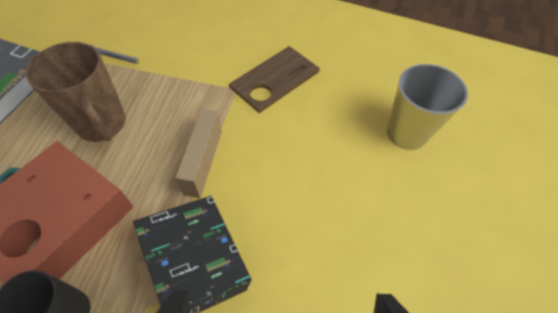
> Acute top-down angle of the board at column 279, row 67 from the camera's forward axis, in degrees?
45 degrees
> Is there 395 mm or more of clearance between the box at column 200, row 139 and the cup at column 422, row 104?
Nope
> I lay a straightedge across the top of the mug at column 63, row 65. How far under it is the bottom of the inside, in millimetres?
93 mm
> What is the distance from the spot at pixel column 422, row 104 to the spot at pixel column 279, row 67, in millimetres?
199 mm
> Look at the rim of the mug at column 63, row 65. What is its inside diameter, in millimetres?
72 mm
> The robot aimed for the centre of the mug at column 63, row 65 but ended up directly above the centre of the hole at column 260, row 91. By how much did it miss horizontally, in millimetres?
215 mm
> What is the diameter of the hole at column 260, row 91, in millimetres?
31 mm
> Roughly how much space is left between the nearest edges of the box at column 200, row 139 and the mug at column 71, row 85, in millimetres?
91 mm
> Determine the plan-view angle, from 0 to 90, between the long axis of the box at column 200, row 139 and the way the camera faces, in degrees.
8 degrees
